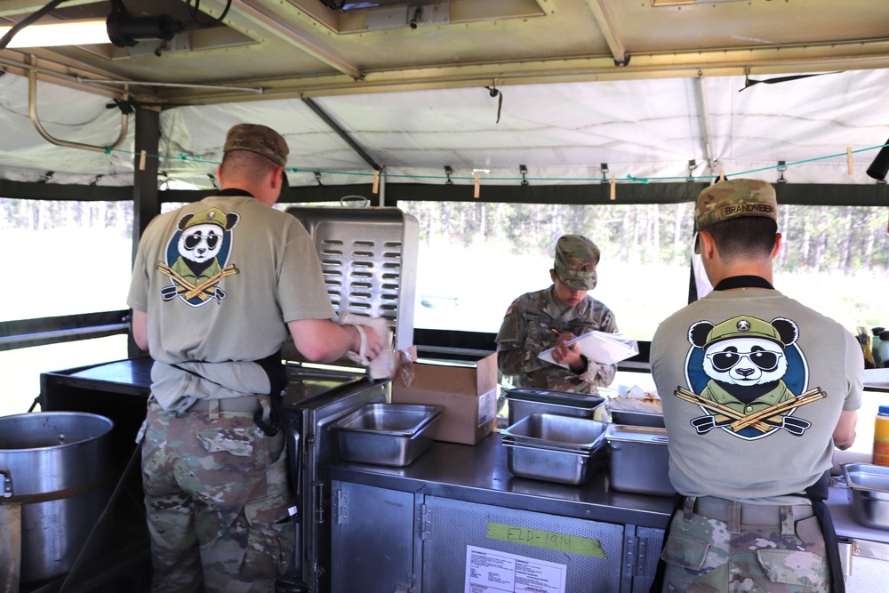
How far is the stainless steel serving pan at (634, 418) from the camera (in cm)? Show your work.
Opposite edges: (610, 416), (663, 421)
Actual span ≈ 18.6 cm
Span in pixels = sqrt((663 - 610)^2 + (421 - 416)^2) = 53 px
Focal length ≈ 620 px
Depth = focal length * actual span / span in pixels = 620 * 18.6 / 53 = 217.6 cm
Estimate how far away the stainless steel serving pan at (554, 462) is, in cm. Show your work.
Opposite edges: (507, 459), (604, 462)
Actual span ≈ 30.7 cm
Span in pixels = sqrt((604 - 507)^2 + (462 - 459)^2) = 97 px
Depth = focal length * actual span / span in pixels = 620 * 30.7 / 97 = 196.2 cm
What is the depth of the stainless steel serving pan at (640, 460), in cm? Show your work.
Opposite edges: (641, 426), (641, 494)
Actual span ≈ 20.4 cm
Span in pixels = 494 - 426 = 68 px
Depth = focal length * actual span / span in pixels = 620 * 20.4 / 68 = 186.0 cm
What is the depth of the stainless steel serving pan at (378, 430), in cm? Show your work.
Opposite edges: (330, 427), (429, 432)
Actual span ≈ 34.1 cm
Span in pixels = sqrt((429 - 330)^2 + (432 - 427)^2) = 99 px
Depth = focal length * actual span / span in pixels = 620 * 34.1 / 99 = 213.6 cm
